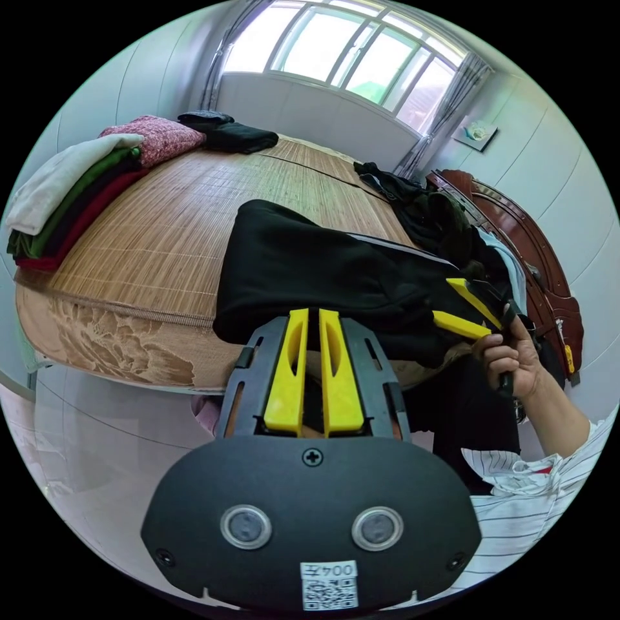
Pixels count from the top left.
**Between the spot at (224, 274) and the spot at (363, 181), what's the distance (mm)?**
Looks like 1394 mm.

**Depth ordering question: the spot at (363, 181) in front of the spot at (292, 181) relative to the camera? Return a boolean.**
False

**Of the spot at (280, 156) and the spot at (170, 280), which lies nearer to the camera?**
It looks like the spot at (170, 280) is nearer.

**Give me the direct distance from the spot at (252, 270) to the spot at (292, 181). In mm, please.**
Somewhere around 683 mm.

